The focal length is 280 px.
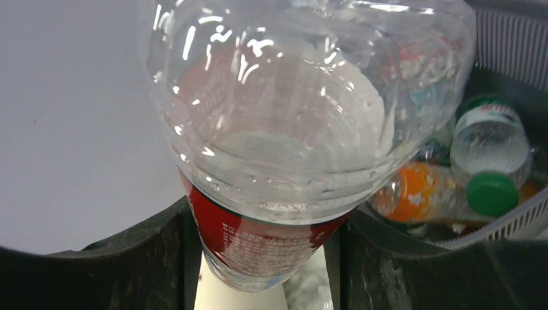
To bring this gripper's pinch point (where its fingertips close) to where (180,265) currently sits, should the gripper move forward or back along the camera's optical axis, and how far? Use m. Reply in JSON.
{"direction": "back", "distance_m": 0.048}

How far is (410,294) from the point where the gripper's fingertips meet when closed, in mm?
99

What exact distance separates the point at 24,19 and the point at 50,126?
0.520ft

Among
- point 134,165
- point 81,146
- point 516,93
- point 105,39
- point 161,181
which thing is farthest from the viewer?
point 161,181

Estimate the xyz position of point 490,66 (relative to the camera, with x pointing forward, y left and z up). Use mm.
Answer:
(334, -259, 109)

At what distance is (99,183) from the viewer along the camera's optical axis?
529 mm

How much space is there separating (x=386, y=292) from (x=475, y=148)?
0.932 feet

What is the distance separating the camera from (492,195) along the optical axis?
0.693 feet

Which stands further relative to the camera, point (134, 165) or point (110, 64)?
point (134, 165)

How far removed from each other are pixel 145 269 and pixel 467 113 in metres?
0.366

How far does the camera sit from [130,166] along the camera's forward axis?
52.3cm

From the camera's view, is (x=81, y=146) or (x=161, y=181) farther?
(x=161, y=181)

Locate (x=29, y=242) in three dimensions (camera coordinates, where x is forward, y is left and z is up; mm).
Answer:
(584, 520, -181)

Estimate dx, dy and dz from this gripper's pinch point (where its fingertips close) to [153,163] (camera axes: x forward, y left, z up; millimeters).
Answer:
(384, 227, 5)

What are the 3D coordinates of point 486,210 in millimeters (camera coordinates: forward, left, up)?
(215, -164, -42)

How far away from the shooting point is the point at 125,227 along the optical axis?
0.639 metres

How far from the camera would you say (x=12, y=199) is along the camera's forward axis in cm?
49.5

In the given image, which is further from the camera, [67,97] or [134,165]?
[134,165]

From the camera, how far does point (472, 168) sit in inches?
10.72

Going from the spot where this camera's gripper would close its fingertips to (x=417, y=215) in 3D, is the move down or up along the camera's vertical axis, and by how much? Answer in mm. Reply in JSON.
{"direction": "down", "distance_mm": 37}

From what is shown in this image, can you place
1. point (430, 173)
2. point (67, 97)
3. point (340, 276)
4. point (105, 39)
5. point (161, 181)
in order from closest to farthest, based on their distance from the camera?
point (340, 276), point (430, 173), point (105, 39), point (67, 97), point (161, 181)

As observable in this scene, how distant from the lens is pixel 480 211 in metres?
0.218

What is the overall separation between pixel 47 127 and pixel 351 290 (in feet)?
1.664

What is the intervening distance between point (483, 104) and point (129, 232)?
0.375 meters

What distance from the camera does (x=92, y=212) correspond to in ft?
1.889

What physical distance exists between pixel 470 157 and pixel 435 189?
0.184 feet

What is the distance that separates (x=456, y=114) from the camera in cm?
35.9
